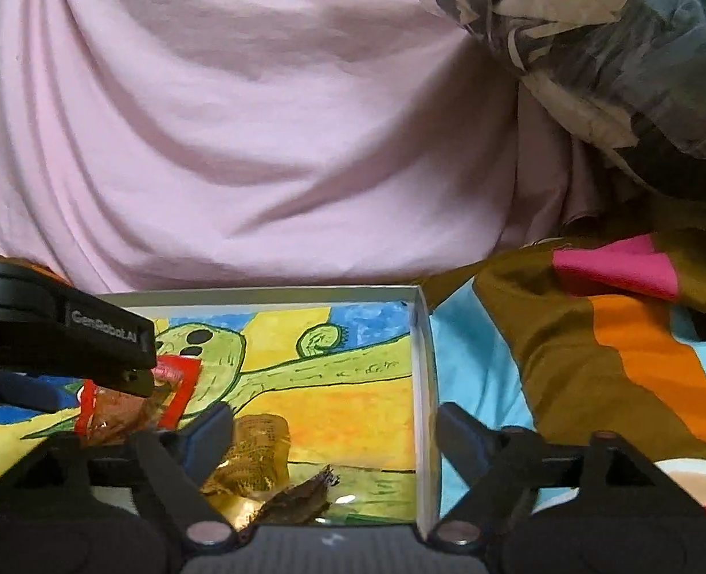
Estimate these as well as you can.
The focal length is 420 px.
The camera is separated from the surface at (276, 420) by 9.3 inches.
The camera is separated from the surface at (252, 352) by 12.8 inches.
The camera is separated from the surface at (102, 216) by 16.6 inches.
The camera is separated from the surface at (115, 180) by 16.5 inches.
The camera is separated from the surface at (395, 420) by 9.5 inches.
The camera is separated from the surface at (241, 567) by 1.8 inches.
